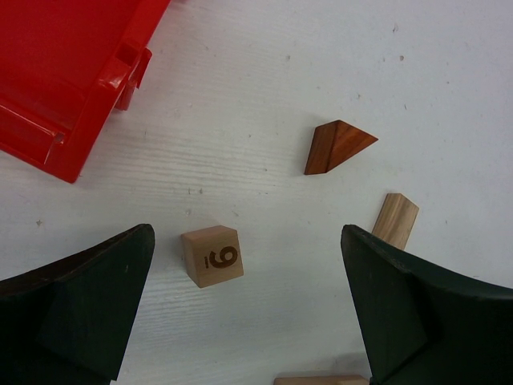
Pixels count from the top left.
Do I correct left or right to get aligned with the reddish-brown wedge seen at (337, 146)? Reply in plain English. Right!
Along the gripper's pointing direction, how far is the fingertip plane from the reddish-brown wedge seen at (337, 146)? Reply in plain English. Approximately 9.9 centimeters.
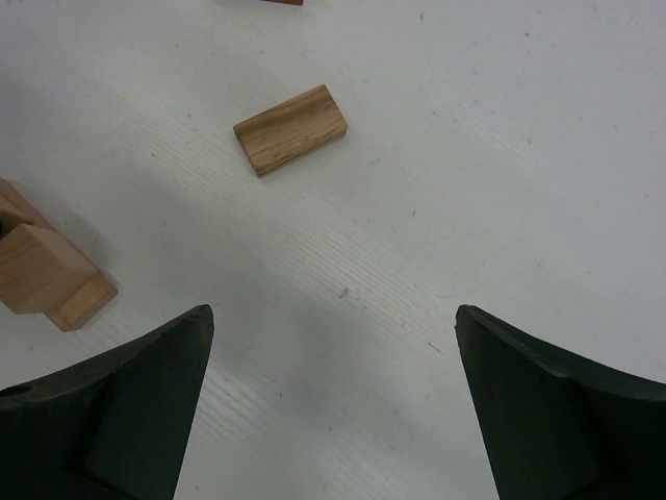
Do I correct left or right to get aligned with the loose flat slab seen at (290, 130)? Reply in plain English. Left!
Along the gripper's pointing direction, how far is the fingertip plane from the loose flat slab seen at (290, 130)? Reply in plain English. Approximately 12.2 centimeters.
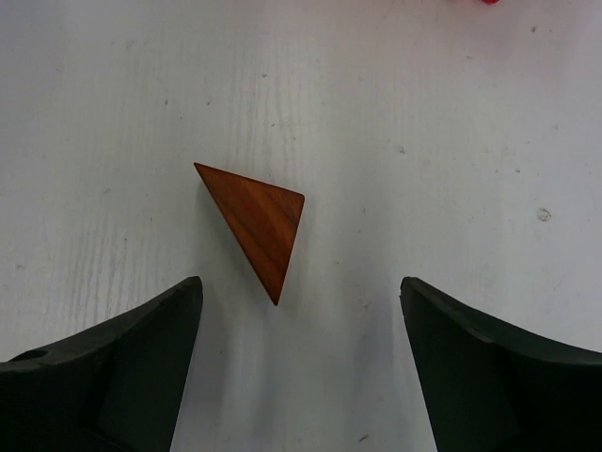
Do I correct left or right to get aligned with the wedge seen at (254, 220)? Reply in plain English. Left!
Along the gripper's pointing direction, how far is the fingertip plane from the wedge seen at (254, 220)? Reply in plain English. Approximately 0.7 centimeters.
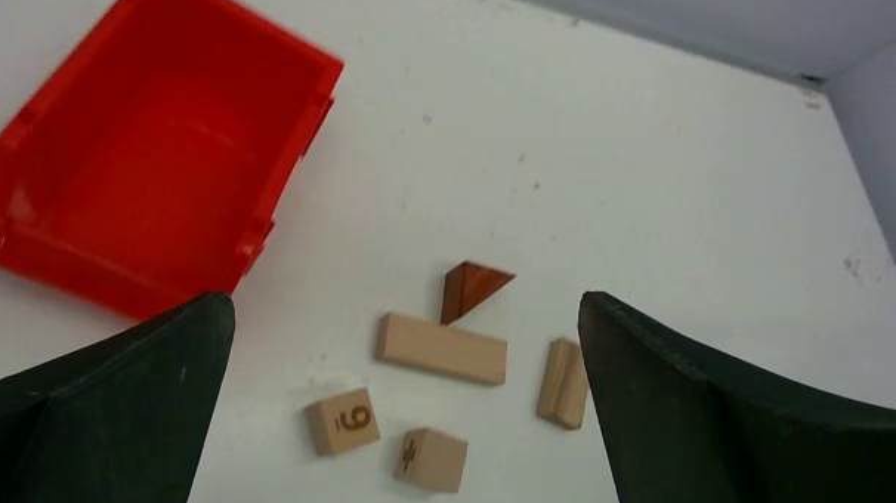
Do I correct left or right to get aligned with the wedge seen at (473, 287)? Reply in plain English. Right!
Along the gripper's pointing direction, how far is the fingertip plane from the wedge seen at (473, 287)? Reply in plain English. Approximately 15.2 centimeters.
